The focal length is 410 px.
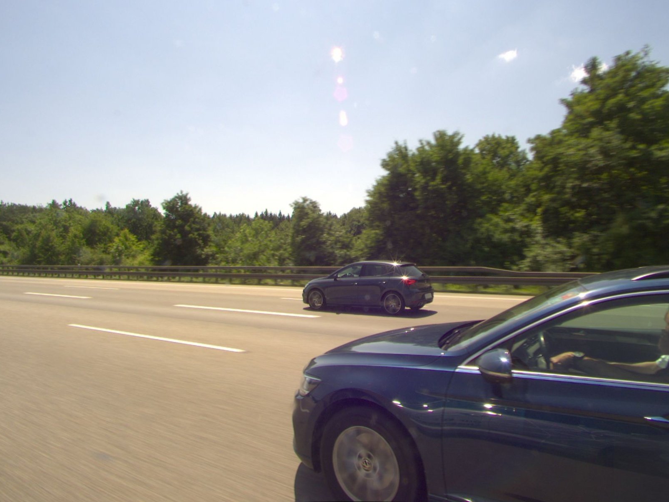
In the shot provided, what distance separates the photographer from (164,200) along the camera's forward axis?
39.0 m

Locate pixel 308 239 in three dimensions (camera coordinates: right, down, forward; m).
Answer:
(-1.89, -0.84, 30.49)

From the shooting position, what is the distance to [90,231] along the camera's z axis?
55838 mm

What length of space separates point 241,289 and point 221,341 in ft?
44.9

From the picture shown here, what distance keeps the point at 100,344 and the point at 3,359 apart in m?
1.36

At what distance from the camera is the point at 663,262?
1820 cm

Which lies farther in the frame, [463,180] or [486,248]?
[463,180]

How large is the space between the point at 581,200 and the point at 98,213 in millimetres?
58131

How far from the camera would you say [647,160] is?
19828mm

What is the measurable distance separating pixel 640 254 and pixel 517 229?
5988 millimetres

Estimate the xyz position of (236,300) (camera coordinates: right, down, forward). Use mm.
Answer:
(-3706, 1794, 15741)

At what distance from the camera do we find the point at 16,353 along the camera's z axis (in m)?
6.98

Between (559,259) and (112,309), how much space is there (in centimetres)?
2005

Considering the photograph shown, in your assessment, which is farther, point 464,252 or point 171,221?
point 171,221

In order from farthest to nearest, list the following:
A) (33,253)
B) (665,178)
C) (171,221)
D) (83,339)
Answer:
(33,253) → (171,221) → (665,178) → (83,339)

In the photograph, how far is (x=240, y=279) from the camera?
88.7ft

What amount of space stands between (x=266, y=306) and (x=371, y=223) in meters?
19.7

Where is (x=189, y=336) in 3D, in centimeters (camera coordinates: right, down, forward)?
(-288, 163, 829)

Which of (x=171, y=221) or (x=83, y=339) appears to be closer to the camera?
(x=83, y=339)

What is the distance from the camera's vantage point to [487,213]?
25.0m

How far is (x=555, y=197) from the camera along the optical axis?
22362 millimetres

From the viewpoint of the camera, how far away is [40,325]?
32.4 ft

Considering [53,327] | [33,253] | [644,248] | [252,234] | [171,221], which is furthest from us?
[33,253]
